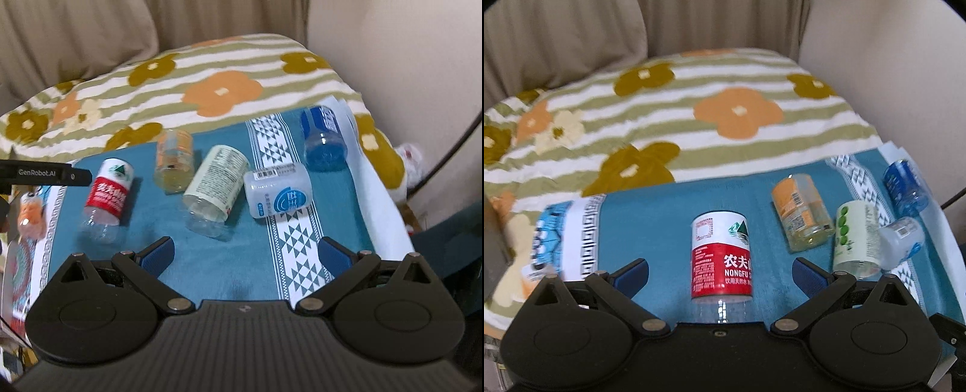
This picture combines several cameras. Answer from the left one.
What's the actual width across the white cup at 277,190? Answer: 75 mm
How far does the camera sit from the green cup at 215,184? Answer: 254 mm
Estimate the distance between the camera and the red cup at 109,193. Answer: 271 mm
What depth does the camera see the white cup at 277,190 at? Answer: 246 mm
